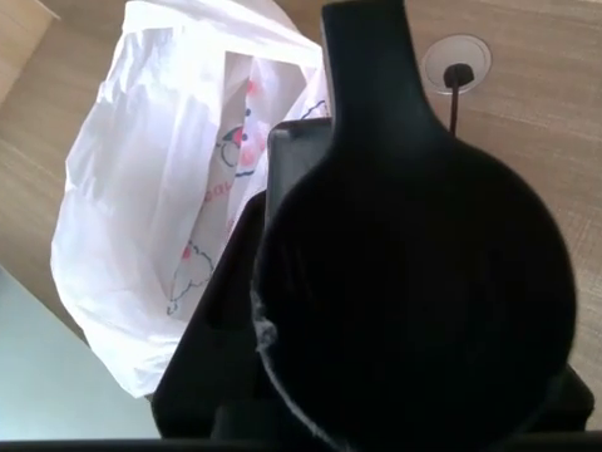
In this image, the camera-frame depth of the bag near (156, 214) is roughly 41.3 cm.
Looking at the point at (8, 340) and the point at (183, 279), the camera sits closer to the point at (183, 279).
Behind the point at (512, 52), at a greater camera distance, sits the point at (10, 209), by 17.9 cm.
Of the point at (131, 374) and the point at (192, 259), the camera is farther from the point at (192, 259).
